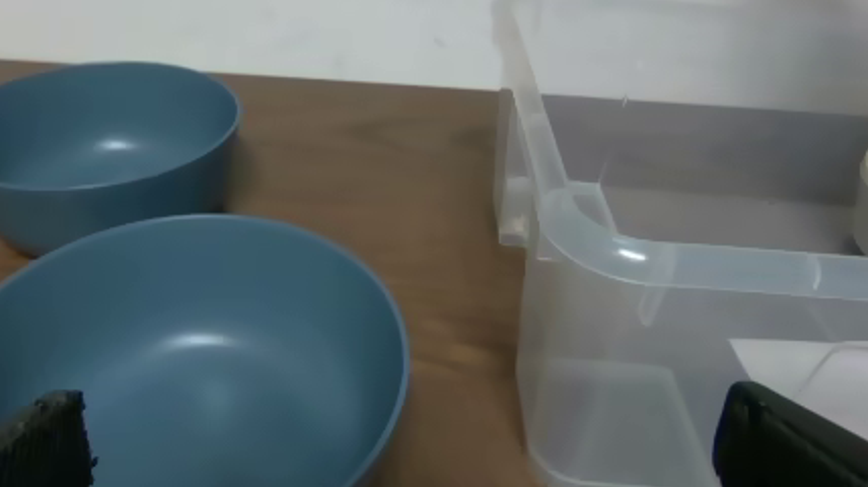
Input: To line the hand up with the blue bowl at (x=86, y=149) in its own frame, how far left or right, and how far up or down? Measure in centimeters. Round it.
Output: 21 cm to the left, 11 cm down.
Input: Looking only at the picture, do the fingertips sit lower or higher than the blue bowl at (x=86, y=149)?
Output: Lower.
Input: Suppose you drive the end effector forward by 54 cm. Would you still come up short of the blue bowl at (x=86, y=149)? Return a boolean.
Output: false
